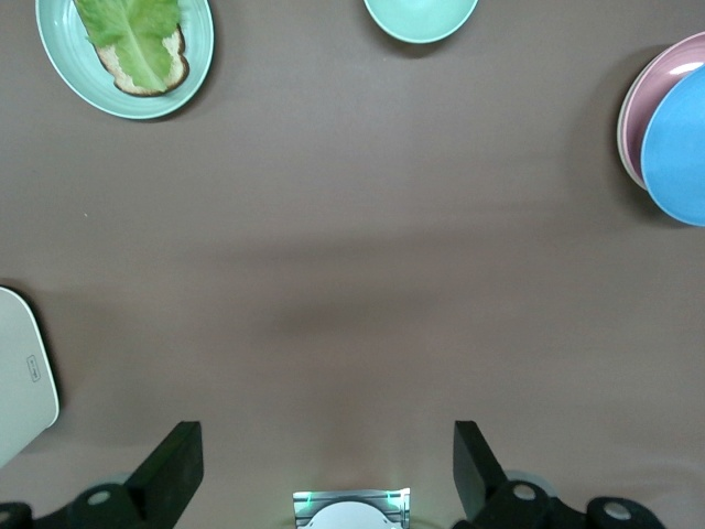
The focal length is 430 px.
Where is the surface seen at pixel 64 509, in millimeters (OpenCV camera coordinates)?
(-71, 58, 103)

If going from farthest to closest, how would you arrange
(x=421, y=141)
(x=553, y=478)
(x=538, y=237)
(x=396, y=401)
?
(x=553, y=478) > (x=396, y=401) > (x=538, y=237) > (x=421, y=141)

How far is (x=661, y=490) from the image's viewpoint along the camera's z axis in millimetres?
720

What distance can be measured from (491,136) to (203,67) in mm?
372

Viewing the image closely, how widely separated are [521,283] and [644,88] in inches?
11.30

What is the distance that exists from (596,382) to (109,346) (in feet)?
2.44

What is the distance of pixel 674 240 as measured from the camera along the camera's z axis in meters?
0.60

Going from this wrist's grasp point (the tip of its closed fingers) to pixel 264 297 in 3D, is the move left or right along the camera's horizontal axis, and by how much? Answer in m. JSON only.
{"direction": "left", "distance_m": 0.119}

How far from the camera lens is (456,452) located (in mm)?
147

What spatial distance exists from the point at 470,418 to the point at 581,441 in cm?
19.1

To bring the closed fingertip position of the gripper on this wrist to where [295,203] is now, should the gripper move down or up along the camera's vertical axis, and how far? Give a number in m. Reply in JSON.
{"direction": "up", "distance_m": 0.151}

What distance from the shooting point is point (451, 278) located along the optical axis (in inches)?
23.92

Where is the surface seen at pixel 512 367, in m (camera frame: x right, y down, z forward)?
(0.239, 0.150, 0.649)

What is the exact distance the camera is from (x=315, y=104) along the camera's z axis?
54.0 cm

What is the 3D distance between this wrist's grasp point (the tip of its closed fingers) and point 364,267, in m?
0.44

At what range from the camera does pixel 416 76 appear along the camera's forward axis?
1.750ft

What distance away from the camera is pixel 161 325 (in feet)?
2.03

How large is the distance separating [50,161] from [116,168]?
0.09 m

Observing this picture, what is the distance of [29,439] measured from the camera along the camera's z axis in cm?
58.8

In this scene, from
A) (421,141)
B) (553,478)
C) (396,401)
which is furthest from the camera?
(553,478)

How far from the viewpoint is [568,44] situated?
526 mm

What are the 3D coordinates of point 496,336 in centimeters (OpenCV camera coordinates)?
(20.9, 10.0, 63.4)

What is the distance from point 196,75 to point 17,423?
0.51 metres

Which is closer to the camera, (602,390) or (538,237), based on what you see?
(538,237)

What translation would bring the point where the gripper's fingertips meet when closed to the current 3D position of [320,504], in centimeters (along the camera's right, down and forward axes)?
(-5.0, 33.3, 55.0)

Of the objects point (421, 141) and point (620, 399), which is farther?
point (620, 399)

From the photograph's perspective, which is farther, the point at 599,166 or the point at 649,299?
the point at 649,299
